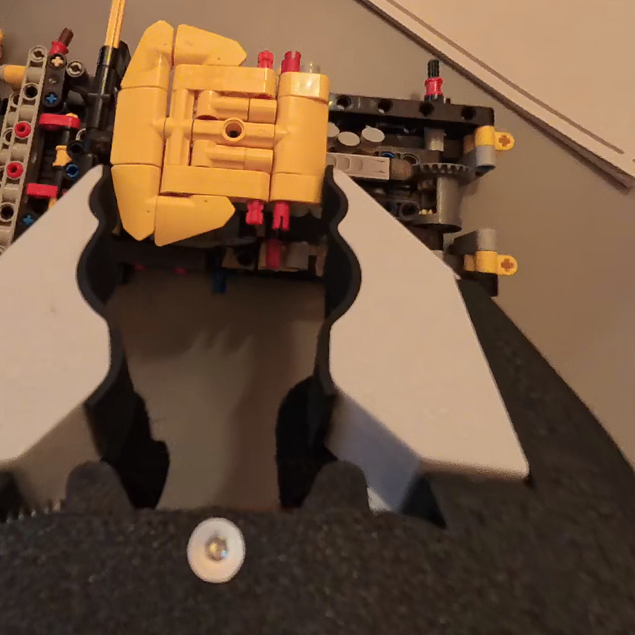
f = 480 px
Query: Which is further off, pixel (94, 483) or pixel (236, 390)?
Result: pixel (236, 390)
Query: What's the front-to-back distance from pixel (19, 199) to pixel (560, 18), relative to the camera? (in cm) Don't use digits.
Result: eight centimetres
Query: As seen in the photo, which lies farther from the camera: pixel (524, 3) or pixel (35, 150)?
Result: pixel (524, 3)
Query: depth from camera for pixel (484, 266)
(in cm) Don't use digits.
Result: eighteen centimetres
